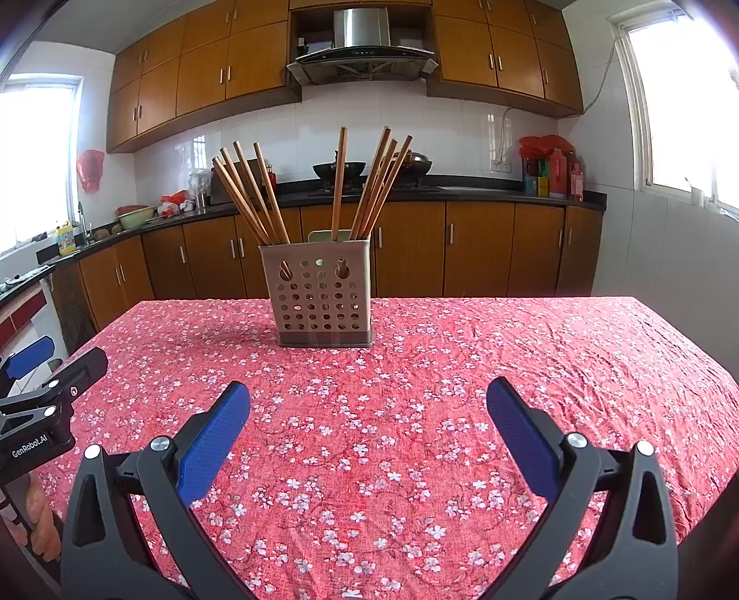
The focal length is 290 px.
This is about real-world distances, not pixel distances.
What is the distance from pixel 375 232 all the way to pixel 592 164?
163.8cm

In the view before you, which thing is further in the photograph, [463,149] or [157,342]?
[463,149]

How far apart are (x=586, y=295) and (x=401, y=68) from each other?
1.96m

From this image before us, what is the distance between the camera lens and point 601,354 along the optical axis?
30.6 cm

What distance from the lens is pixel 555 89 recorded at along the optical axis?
3.946 feet

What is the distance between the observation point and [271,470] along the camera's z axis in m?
0.20

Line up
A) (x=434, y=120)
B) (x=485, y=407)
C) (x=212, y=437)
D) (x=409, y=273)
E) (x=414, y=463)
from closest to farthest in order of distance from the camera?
(x=212, y=437), (x=414, y=463), (x=485, y=407), (x=409, y=273), (x=434, y=120)

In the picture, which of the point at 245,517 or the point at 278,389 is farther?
the point at 278,389

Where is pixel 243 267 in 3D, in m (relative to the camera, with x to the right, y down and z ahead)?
(-0.705, -0.185, 1.486)

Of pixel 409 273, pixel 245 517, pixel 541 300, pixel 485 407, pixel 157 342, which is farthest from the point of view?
pixel 409 273

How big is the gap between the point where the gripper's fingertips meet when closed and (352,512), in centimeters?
12.2

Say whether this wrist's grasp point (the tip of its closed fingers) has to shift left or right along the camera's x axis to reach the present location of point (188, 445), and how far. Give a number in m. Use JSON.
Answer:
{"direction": "left", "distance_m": 0.054}

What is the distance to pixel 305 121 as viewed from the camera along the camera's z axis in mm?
1661

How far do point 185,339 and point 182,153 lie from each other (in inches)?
84.84

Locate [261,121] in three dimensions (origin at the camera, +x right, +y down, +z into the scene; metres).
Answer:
(-0.770, -1.275, 1.643)

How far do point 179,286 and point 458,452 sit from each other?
1.86 meters

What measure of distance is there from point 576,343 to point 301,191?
1.86 meters

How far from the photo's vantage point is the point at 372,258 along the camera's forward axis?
1489 mm

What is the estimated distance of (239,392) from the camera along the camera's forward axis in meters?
0.10

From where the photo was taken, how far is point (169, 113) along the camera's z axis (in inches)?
49.08

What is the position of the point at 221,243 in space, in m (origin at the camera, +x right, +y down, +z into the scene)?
(-0.830, -0.320, 1.428)

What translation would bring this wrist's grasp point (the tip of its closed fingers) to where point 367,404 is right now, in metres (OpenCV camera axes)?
(-0.002, 0.068, 0.142)

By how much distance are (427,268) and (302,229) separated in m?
0.69

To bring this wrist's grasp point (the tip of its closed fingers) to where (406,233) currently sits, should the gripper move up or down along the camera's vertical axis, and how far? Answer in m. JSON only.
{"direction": "up", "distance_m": 0.379}

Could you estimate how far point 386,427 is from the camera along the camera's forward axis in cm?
24.3

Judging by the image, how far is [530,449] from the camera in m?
0.07

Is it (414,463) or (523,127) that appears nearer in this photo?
(414,463)
